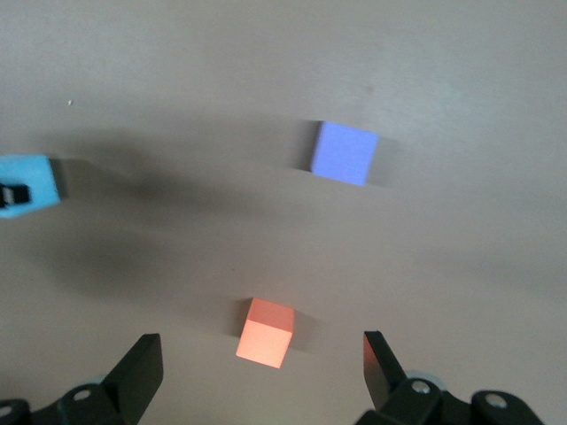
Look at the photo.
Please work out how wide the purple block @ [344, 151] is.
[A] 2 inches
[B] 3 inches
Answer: [B] 3 inches
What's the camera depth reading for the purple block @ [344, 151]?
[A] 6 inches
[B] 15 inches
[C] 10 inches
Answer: [B] 15 inches
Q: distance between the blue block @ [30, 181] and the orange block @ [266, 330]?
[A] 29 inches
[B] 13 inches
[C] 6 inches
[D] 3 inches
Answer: [B] 13 inches
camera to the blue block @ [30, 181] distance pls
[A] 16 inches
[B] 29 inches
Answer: [A] 16 inches
